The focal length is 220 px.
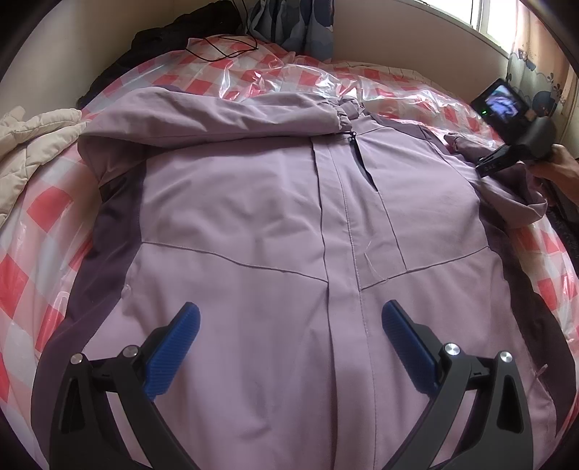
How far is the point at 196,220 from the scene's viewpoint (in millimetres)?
183

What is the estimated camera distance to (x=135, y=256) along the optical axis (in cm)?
17.1

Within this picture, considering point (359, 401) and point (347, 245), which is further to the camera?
point (347, 245)

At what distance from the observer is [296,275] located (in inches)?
6.32

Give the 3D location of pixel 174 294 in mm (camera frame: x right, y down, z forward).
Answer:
(-84, 38, 144)

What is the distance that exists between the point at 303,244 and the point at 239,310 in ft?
0.237

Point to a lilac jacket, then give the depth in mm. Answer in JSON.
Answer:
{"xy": [253, 224], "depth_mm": 185}

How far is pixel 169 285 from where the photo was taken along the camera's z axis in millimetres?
149

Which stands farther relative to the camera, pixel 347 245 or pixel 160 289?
pixel 347 245

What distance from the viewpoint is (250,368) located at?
0.118 metres

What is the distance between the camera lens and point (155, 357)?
0.065m

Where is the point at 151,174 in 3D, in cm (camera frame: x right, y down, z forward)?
(-15.7, -7.7, 20.8)

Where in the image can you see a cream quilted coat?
[32, 144]

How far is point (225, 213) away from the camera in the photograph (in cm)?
18.8

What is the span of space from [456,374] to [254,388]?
10.7 cm

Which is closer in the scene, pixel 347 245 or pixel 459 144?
pixel 347 245

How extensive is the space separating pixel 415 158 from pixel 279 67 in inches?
18.79

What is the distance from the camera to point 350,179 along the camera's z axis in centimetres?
25.1

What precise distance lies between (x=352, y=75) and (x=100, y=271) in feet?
2.532
